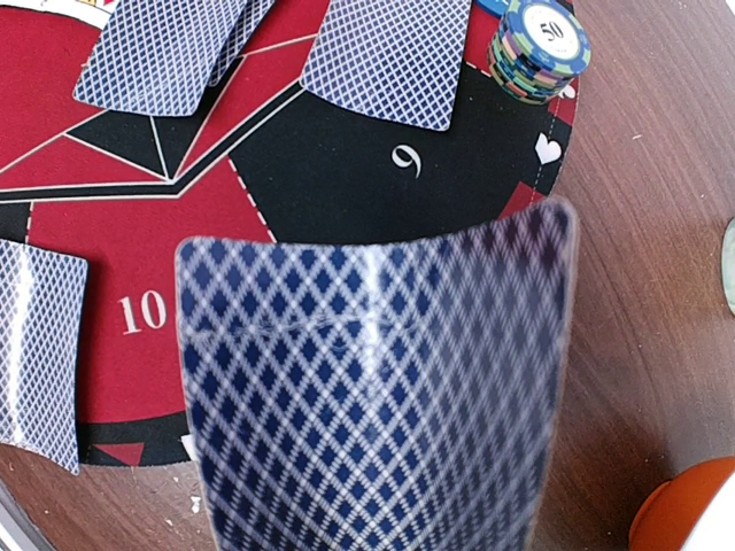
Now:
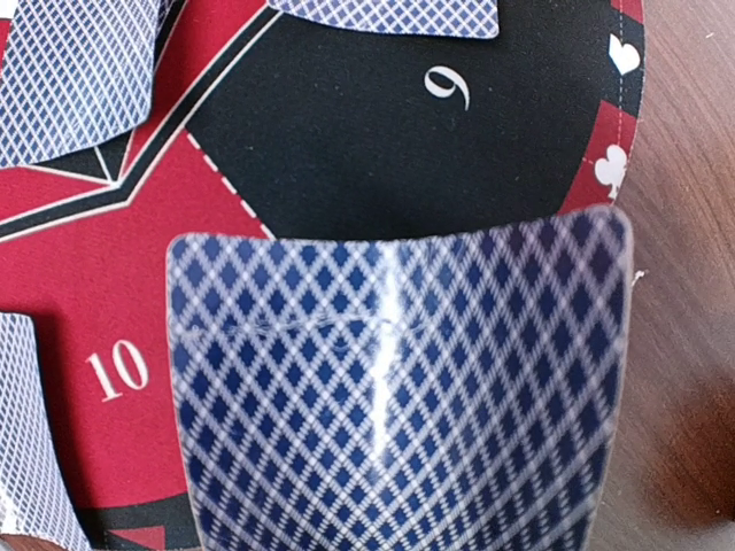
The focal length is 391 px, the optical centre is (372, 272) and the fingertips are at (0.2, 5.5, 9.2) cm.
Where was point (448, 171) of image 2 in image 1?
[396, 217]
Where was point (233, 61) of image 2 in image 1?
[268, 116]
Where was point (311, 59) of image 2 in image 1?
[320, 126]
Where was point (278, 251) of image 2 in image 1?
[279, 255]
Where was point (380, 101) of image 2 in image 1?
[360, 163]
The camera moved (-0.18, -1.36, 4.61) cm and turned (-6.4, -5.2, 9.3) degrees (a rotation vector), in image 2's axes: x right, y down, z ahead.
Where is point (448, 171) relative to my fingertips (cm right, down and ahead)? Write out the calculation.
Match in image 1: (396, 217)
Lens distortion: too large to triangulate
Depth by eye ≈ 9.2 cm
Right of the camera = (x - centre x) · depth / focal length = (448 - 372) · 9.2 / 391 = 1.8 cm
Down from the camera = (y - centre y) · depth / focal length = (171 - 272) · 9.2 / 391 = -2.4 cm
From the fingertips = (right, down, depth) - fingertips = (1.8, -2.4, 9.2) - (0.2, 5.5, 9.2) = (1.6, -7.9, 0.0) cm
Between the fingers? no
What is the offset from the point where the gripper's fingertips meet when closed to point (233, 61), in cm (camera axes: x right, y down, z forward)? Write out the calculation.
Match in image 1: (268, 116)
Lens distortion: too large to triangulate
Depth by eye ≈ 8.5 cm
Right of the camera ≈ -3.5 cm
Down from the camera ≈ -5.4 cm
From the fingertips = (right, down, depth) - fingertips = (-3.5, -5.4, 8.5) - (0.2, 5.5, 9.2) = (-3.7, -10.9, -0.7) cm
Between the fingers? no
